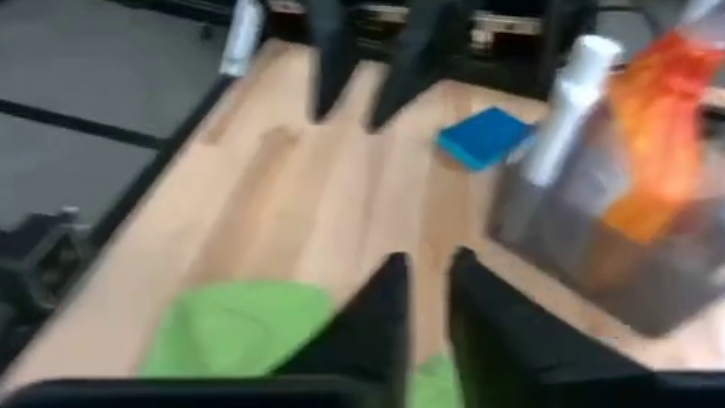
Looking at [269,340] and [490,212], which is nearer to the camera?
[269,340]

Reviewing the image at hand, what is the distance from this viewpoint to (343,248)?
39.9cm

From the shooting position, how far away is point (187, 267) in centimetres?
36.5

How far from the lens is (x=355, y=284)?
376mm

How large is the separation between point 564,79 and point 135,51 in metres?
2.14

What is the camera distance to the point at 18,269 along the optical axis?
28.7 centimetres

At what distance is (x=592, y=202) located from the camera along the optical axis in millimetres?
356

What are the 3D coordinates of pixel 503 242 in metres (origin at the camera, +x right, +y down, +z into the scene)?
(0.126, 0.034, 0.425)

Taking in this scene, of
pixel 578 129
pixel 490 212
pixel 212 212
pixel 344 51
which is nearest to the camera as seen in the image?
pixel 344 51

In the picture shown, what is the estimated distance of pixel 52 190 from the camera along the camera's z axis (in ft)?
4.85

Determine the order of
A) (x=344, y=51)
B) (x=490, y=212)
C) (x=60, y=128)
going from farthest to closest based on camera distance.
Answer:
(x=60, y=128)
(x=490, y=212)
(x=344, y=51)

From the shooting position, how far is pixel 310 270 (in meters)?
0.38

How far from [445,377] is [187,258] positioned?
20.7cm

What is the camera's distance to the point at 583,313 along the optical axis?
384 millimetres

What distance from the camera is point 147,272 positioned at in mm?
357

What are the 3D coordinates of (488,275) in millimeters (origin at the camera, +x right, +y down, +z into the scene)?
(24, 14, 91)

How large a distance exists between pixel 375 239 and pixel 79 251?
0.22 m

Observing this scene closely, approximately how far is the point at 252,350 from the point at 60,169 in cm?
150.3

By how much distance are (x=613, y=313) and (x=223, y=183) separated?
349mm

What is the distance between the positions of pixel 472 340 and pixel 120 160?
172.2 centimetres

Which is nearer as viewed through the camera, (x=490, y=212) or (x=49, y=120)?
(x=490, y=212)

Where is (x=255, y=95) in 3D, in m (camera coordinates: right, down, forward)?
(-0.116, -0.119, 0.537)

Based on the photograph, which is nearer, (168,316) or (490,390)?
(490,390)
